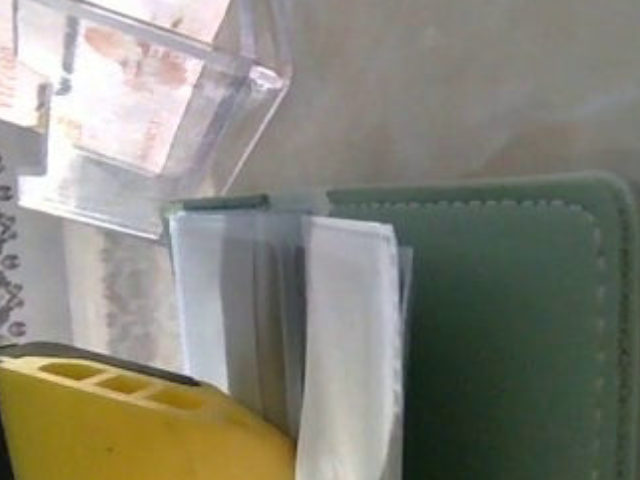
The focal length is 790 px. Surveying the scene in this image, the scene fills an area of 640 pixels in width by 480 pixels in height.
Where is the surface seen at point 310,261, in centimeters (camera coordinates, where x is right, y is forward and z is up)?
(-0.1, 11.9, -0.3)

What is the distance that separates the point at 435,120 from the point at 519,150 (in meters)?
0.019

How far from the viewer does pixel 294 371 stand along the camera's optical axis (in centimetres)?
13.4

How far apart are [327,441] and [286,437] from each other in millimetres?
31

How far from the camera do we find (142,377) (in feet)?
0.519

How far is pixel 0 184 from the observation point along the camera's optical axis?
706 millimetres

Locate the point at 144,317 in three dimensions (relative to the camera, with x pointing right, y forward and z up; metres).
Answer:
(-0.070, 0.323, -0.032)

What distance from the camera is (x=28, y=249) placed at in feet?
2.339

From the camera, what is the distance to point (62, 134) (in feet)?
0.718

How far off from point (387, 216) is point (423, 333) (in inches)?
0.69

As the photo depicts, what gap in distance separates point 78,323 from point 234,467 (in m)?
0.530

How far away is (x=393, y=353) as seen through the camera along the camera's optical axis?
85 mm

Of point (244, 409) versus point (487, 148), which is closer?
point (487, 148)

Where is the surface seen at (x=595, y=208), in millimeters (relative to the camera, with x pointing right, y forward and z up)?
(26, 73, 3)

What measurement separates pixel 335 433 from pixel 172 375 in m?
0.065

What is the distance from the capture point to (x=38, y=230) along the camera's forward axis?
2.348 ft

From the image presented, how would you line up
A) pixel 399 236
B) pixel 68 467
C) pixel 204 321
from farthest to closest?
pixel 204 321, pixel 68 467, pixel 399 236

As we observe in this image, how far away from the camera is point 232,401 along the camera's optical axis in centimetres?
15.5

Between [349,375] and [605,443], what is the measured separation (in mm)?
36

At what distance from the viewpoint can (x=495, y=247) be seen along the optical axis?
8.7cm

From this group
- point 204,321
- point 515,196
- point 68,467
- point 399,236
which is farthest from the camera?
point 204,321

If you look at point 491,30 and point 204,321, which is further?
point 204,321

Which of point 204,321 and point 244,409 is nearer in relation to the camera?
point 244,409
